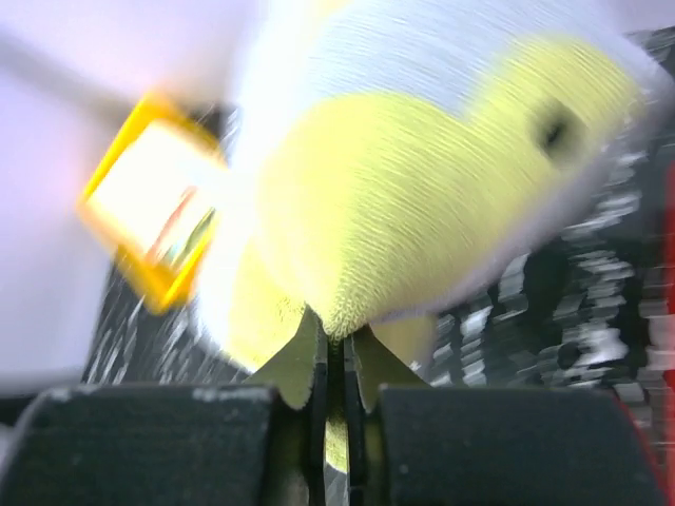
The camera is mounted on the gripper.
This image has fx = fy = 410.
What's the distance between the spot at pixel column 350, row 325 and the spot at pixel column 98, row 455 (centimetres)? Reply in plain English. About 8.6 cm apart.
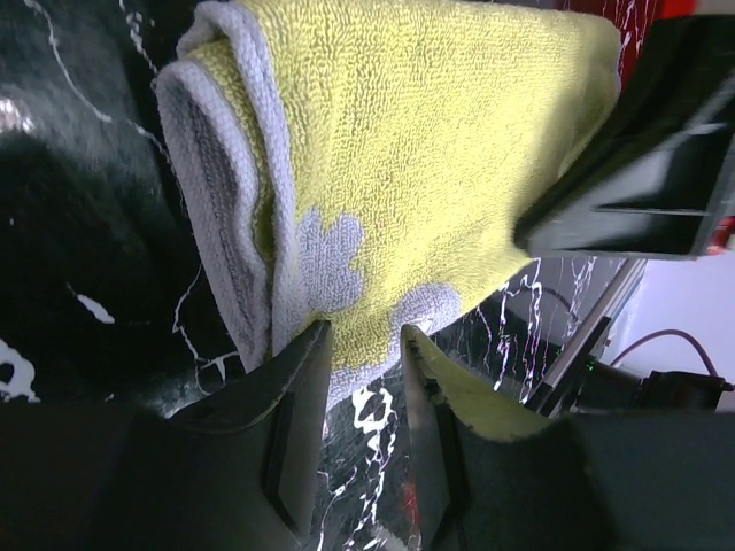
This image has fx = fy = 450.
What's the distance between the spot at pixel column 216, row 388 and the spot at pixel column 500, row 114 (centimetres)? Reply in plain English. About 14.2 cm apart.
